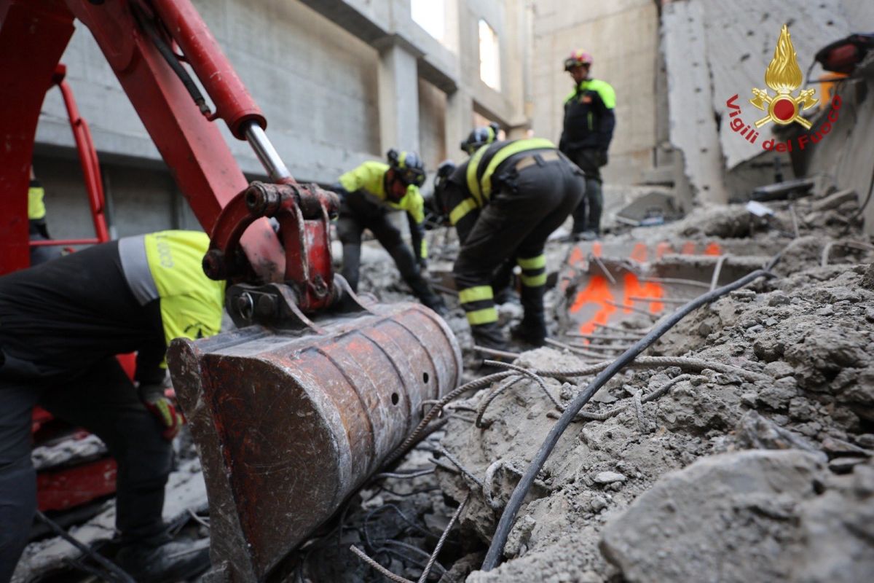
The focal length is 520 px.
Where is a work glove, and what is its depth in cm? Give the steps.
Location: (162, 410)
Edge pixels: (145, 385), (178, 434)
Size in pixels = √((178 - 145)² + (434 - 385)²) = 59 px
Real size ≈ 21.4 cm
Distance = focal length · real size / size in pixels = 520 · 21.4 / 59 = 188.6 cm
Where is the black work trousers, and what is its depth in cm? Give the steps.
Location: (516, 231)
Edge pixels: (465, 310), (563, 157)
Size in pixels = √((563 - 465)² + (310 - 157)²) = 182 px
Real size ≈ 88.5 cm
Distance = focal length · real size / size in pixels = 520 · 88.5 / 182 = 252.9 cm
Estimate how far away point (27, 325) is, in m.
1.489
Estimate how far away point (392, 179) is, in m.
3.610
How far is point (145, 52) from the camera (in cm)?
144.6
